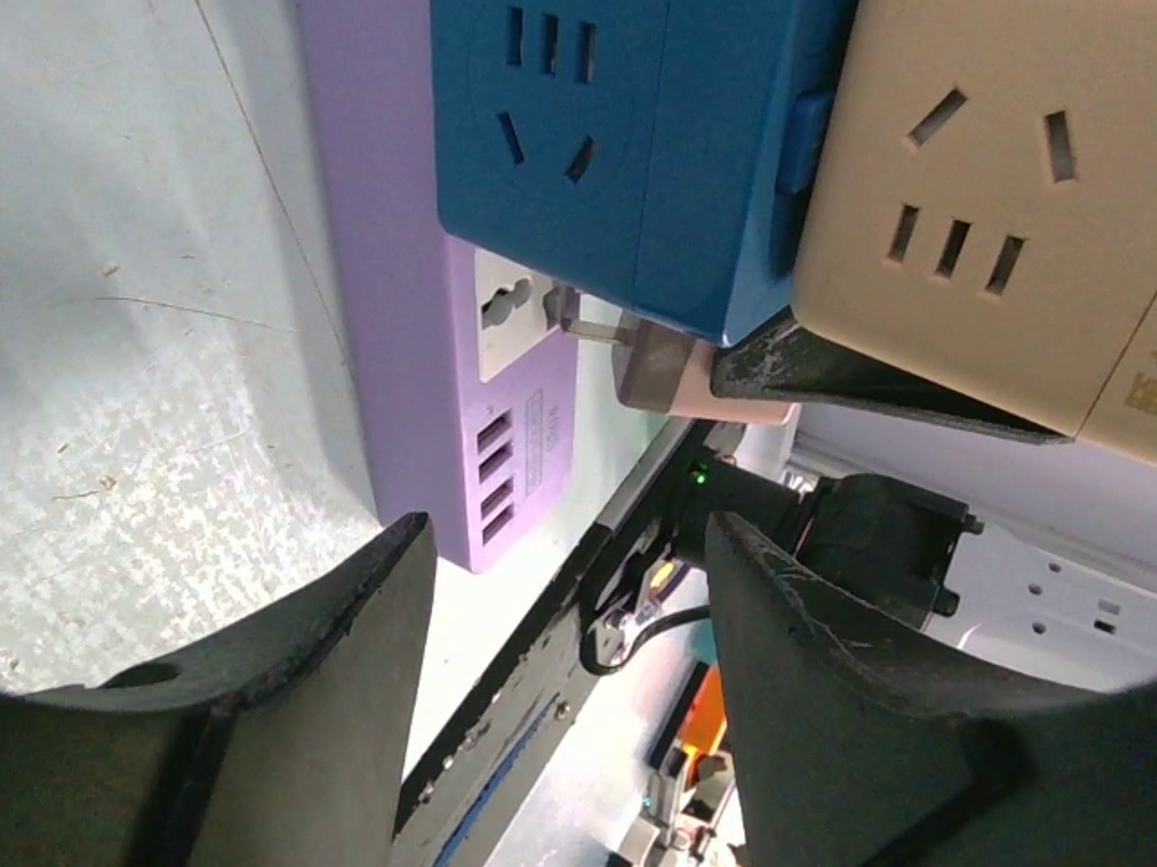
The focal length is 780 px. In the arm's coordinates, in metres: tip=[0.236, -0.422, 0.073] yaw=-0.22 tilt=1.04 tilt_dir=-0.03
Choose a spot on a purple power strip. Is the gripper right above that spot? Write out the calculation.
Purple power strip: pixel (467, 438)
Where the gripper would land: (318, 416)
Error right in the image ~ 0.014 m
Error up in the image ~ -0.003 m
Image right, in the arm's axes = (cos(yaw), sin(yaw)) = (cos(-0.22), sin(-0.22)) = (0.976, -0.218)
Image up, in the arm's axes = (-sin(yaw), cos(yaw)) = (0.218, 0.976)
Move = error right * image right + error up * image up = 0.014 * (0.976, -0.218) + (-0.003) * (0.218, 0.976) = (0.013, -0.006) m
Goal = tip + move = (0.236, -0.422) + (0.013, -0.006) = (0.249, -0.428) m
Length of the move = sqrt(0.013**2 + (-0.006)**2) = 0.014 m
Lined up (within 0.02 m)? 0.014 < 0.02, so yes
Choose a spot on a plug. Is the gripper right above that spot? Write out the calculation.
Plug: pixel (1074, 251)
Where the gripper would land: (318, 416)
Error right in the image ~ 0.013 m
Error up in the image ~ 0.069 m
Image right, in the arm's axes = (cos(yaw), sin(yaw)) = (cos(-0.22), sin(-0.22)) = (0.976, -0.218)
Image up, in the arm's axes = (-sin(yaw), cos(yaw)) = (0.218, 0.976)
Move = error right * image right + error up * image up = 0.013 * (0.976, -0.218) + 0.069 * (0.218, 0.976) = (0.028, 0.065) m
Goal = tip + move = (0.236, -0.422) + (0.028, 0.065) = (0.264, -0.357) m
Length of the move = sqrt(0.028**2 + 0.065**2) = 0.071 m
Lined up (within 0.02 m)? 0.071 >= 0.02, so no
